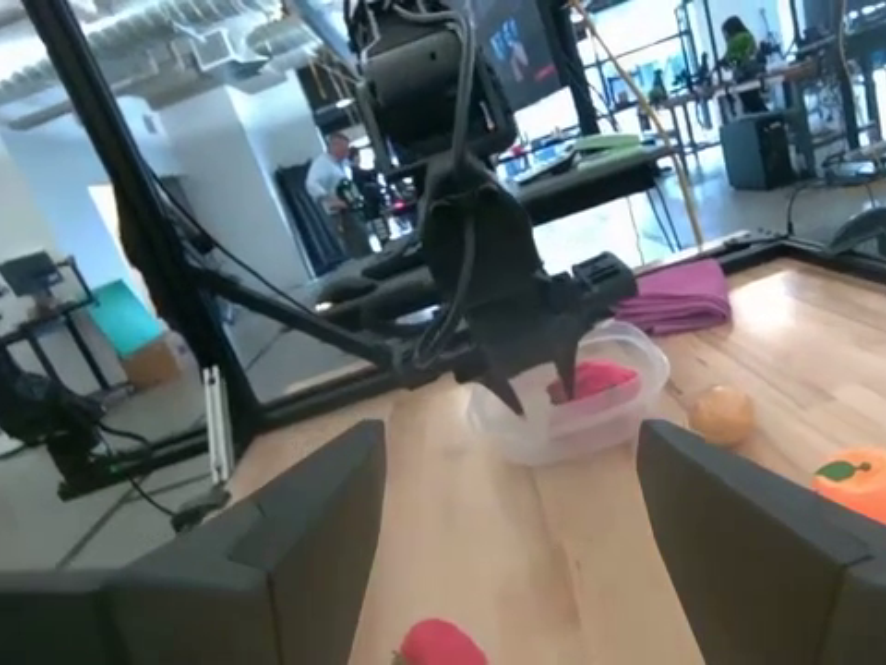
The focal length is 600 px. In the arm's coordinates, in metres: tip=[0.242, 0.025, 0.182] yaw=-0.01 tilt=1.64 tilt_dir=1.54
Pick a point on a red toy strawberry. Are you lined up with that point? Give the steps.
Red toy strawberry: at (429, 634)
Where the gripper would land if lowered vertically: below the picture
Error right in the picture: about -0.093 m
Error up in the picture: about 0.157 m
Picture right, in the arm's axes = (cos(yaw), sin(yaw)) = (cos(-0.01), sin(-0.01)) = (1.000, -0.010)
Picture up, in the arm's axes = (-sin(yaw), cos(yaw)) = (0.010, 1.000)
Move = error right * picture right + error up * picture up = -0.093 * (1.000, -0.010) + 0.157 * (0.010, 1.000) = (-0.091, 0.158) m
Target = tip + move = (0.242, 0.025) + (-0.091, 0.158) = (0.151, 0.183) m
Distance to move = sqrt((-0.091)^2 + 0.158^2) = 0.182 m
Lined up (within 0.02 m)? 0.182 >= 0.02, so no
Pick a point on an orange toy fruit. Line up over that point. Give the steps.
Orange toy fruit: at (872, 481)
Where the gripper would land if lowered vertically: below the picture
Error right in the picture: about 0.143 m
Error up in the picture: about 0.159 m
Picture right, in the arm's axes = (cos(yaw), sin(yaw)) = (cos(-0.01), sin(-0.01)) = (1.000, -0.010)
Picture up, in the arm's axes = (-sin(yaw), cos(yaw)) = (0.010, 1.000)
Move = error right * picture right + error up * picture up = 0.143 * (1.000, -0.010) + 0.159 * (0.010, 1.000) = (0.145, 0.158) m
Target = tip + move = (0.242, 0.025) + (0.145, 0.158) = (0.387, 0.183) m
Distance to move = sqrt(0.145^2 + 0.158^2) = 0.214 m
Already lined up (within 0.02 m)? 0.214 >= 0.02, so no
